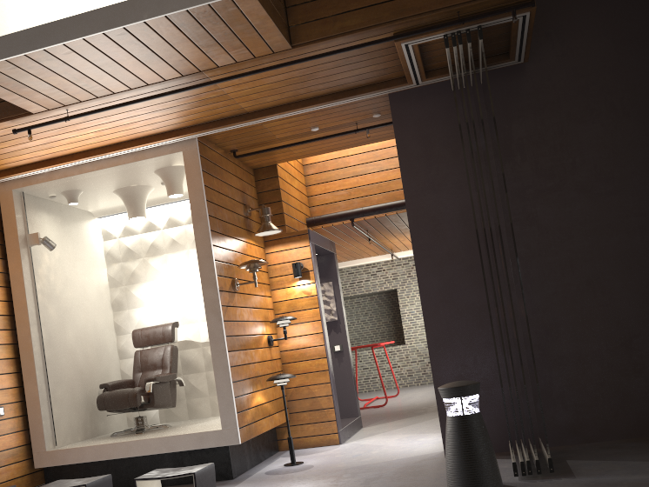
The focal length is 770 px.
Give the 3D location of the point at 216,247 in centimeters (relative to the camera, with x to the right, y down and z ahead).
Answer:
(-95, 3, 677)

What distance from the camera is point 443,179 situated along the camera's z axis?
645 cm

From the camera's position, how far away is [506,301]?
19.7 ft

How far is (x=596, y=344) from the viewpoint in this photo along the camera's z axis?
607 cm

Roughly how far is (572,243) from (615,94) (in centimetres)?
119

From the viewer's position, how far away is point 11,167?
6.93 metres

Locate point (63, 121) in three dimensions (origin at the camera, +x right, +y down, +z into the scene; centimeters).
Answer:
(-195, -91, 575)

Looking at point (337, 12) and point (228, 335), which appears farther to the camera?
point (228, 335)

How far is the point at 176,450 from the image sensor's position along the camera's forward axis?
21.5 feet

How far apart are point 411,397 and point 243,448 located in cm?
624

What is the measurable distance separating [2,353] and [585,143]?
17.3ft

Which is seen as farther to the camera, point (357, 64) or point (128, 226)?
point (128, 226)

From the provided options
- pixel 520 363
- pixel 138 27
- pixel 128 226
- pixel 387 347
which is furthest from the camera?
pixel 387 347

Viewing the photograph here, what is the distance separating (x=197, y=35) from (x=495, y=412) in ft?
12.0

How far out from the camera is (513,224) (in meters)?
6.30

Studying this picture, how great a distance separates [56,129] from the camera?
613cm

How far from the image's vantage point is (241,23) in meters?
4.83

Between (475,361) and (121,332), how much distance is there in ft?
13.8

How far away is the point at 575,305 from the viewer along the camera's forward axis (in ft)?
20.1

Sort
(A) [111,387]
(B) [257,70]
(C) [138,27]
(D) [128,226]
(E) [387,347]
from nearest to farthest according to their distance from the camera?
(C) [138,27], (B) [257,70], (A) [111,387], (D) [128,226], (E) [387,347]

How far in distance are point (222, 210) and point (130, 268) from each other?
1994mm

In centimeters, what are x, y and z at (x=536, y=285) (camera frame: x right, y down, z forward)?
(168, 34, 621)
